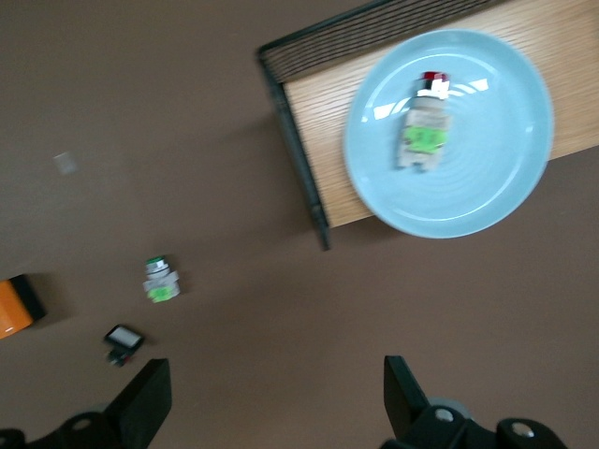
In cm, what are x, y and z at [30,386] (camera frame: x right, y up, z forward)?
(-46.7, -27.2, 61.8)

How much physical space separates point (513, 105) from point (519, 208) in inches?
8.69

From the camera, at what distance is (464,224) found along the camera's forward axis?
351 millimetres

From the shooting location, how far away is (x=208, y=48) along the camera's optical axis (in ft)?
1.609

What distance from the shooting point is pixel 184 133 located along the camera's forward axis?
51.5cm

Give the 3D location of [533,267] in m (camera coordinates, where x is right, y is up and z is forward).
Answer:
(0.335, -0.057, 0.520)

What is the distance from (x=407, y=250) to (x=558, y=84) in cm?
26.9

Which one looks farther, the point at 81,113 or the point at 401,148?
the point at 81,113

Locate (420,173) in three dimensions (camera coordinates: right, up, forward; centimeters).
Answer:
(11.6, 5.4, 35.5)

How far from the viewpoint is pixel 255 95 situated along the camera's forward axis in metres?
0.499

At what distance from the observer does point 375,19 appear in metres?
0.275

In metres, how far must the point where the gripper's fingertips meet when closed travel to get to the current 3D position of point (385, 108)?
0.266

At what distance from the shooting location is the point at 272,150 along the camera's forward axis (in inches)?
20.16

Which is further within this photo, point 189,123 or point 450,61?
point 189,123

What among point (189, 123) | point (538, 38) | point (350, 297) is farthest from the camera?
point (350, 297)

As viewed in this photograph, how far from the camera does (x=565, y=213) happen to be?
1.649 feet

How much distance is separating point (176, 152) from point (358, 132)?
29.6cm

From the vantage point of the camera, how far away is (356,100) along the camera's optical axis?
0.331 m

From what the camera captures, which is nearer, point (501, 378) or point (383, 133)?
point (383, 133)

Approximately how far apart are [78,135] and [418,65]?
47.6cm

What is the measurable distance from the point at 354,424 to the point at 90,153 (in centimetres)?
59.0

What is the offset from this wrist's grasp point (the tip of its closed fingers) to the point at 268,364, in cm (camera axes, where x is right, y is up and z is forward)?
(-4.5, -15.6, 41.6)

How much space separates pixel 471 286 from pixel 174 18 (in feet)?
1.845

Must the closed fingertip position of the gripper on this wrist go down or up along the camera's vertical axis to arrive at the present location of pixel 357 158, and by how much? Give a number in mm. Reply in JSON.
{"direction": "up", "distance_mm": 129}

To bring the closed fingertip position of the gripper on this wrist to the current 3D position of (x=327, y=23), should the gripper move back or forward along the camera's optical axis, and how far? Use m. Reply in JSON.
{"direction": "forward", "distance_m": 0.085}

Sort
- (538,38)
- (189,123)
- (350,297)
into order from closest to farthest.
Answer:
(538,38)
(189,123)
(350,297)

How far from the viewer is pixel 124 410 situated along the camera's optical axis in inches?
4.48
